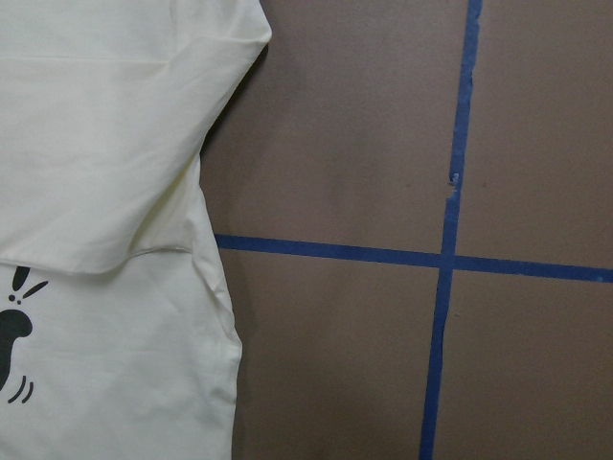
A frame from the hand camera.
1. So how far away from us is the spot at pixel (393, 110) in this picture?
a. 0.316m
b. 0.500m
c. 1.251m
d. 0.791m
a
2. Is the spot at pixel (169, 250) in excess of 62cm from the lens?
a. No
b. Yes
a
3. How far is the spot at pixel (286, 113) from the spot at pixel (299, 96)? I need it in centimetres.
1.5cm.
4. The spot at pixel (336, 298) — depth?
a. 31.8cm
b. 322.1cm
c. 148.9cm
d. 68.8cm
a
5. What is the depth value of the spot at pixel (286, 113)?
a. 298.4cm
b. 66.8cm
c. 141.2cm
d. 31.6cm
d
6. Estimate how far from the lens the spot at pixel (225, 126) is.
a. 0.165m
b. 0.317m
b
